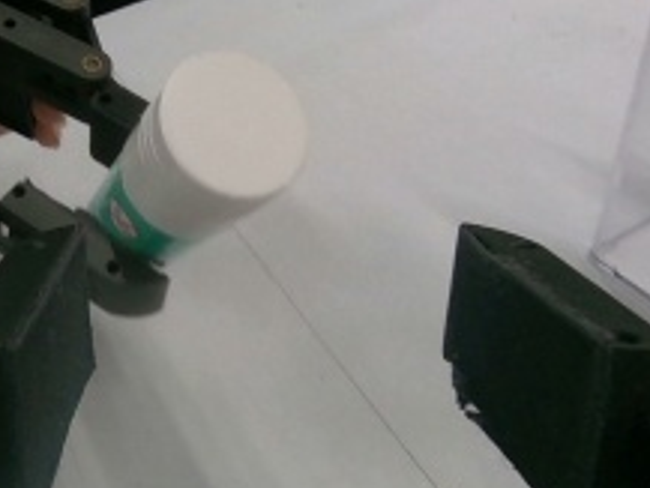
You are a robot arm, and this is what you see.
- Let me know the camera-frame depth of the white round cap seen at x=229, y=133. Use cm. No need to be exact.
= 10
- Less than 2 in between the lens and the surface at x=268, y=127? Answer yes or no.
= No.
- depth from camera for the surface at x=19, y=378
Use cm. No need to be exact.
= 7
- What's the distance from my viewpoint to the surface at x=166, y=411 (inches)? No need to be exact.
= 8
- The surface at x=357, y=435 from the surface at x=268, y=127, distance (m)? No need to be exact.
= 0.13
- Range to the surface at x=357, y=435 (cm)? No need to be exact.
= 20
